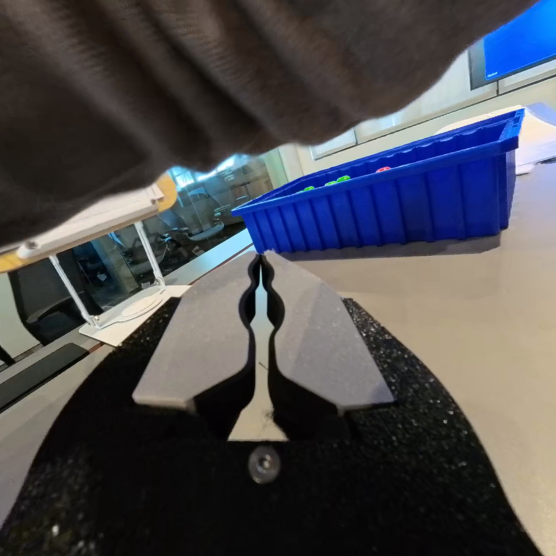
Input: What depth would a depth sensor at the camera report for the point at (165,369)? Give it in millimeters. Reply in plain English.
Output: 70 millimeters from the camera.
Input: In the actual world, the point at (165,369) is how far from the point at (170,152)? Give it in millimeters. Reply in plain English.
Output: Approximately 67 millimeters.
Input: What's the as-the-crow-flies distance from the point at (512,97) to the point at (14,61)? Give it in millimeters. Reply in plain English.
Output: About 4244 millimeters apart.
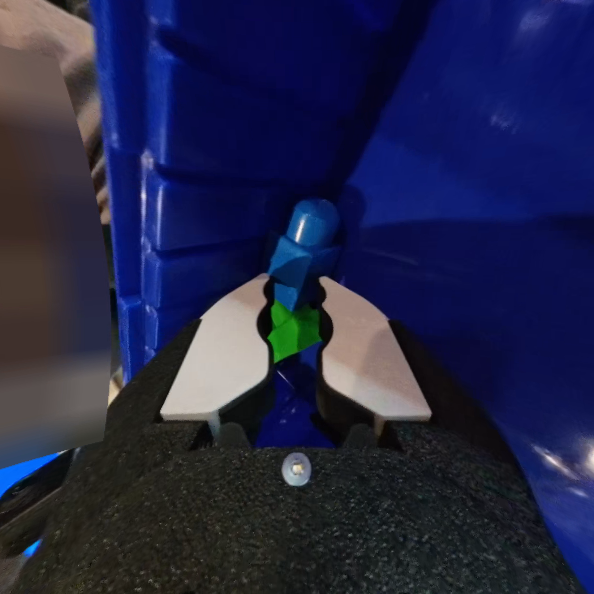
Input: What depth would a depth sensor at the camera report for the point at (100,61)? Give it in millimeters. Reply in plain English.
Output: 63 millimeters from the camera.
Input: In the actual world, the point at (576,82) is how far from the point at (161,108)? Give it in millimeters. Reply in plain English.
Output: Approximately 130 millimeters.
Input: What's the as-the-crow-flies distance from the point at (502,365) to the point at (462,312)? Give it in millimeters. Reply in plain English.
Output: About 30 millimeters apart.
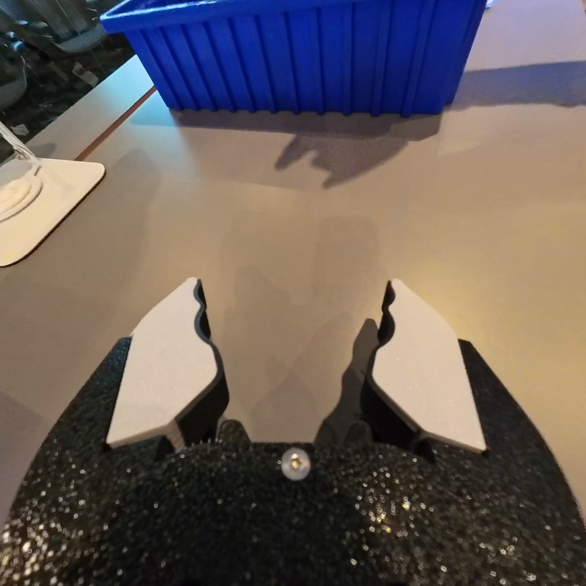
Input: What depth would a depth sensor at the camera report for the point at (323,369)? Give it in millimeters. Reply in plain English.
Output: 156 millimeters from the camera.
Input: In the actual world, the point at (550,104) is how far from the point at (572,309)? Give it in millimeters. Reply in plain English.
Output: Approximately 219 millimeters.
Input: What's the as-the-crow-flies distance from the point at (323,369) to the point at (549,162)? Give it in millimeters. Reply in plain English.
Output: About 248 millimeters apart.
